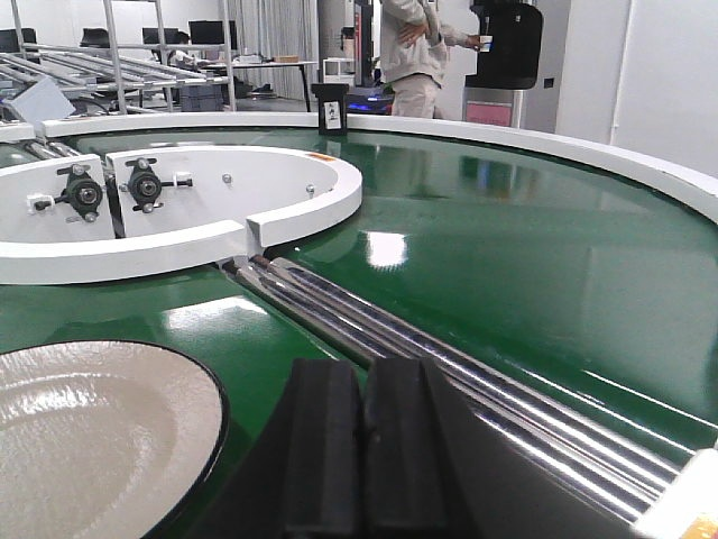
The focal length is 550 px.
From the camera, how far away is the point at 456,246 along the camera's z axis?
2.305 ft

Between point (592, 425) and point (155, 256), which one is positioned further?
point (155, 256)

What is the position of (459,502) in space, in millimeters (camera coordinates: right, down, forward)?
(13, 33, 73)

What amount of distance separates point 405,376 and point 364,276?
51.4 centimetres

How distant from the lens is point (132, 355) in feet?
1.257

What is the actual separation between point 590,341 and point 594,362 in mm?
33

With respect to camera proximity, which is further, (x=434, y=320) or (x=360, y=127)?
(x=360, y=127)

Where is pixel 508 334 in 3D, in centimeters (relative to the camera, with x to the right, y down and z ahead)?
(13.6, 7.3, 49.9)

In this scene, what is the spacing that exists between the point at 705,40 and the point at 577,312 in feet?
9.055

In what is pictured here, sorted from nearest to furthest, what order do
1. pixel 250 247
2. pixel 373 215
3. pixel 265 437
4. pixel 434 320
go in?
1. pixel 265 437
2. pixel 434 320
3. pixel 250 247
4. pixel 373 215

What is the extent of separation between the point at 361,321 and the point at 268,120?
117.5 cm

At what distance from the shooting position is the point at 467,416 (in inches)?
3.72

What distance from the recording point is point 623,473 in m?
0.346

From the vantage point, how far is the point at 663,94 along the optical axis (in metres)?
2.822

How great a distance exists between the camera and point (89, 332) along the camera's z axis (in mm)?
499

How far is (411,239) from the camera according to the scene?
72.6cm

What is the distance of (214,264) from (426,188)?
445mm

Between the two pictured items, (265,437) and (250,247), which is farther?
(250,247)

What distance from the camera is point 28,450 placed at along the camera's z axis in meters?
0.333

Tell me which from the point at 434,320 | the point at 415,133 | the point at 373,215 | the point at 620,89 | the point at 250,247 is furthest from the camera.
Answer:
the point at 620,89

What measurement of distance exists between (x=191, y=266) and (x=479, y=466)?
578mm

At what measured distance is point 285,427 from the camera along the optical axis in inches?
3.56

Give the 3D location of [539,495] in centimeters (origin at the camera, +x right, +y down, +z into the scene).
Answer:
(2.4, 3.2, 7.4)
